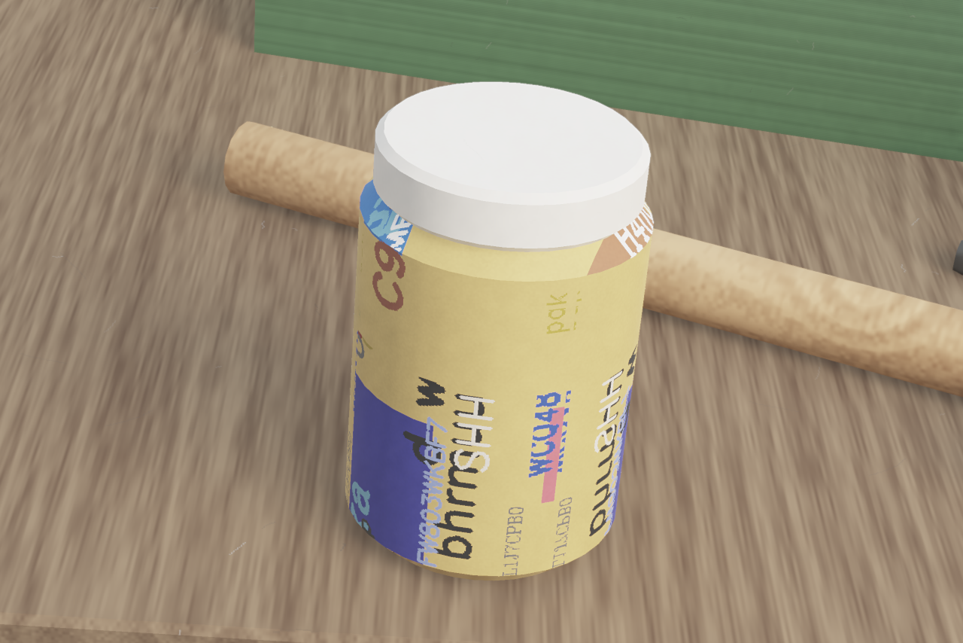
Question: Camera distance of the jar located at (496, 327)?
Answer: It's about 0.47 m away.

Question: How far from the camera would you say pixel (678, 114) is?
Answer: 0.77 m, roughly.

Question: Give the 3D distance separating the jar located at (496, 327) and pixel (369, 171).
Answer: Approximately 0.20 m.

Question: Looking at this photo, what's the depth of pixel (325, 333)?
Answer: Somewhere near 0.62 m.

Question: I want to know how far pixel (369, 171) is from the camera.
Answer: About 0.66 m from the camera.

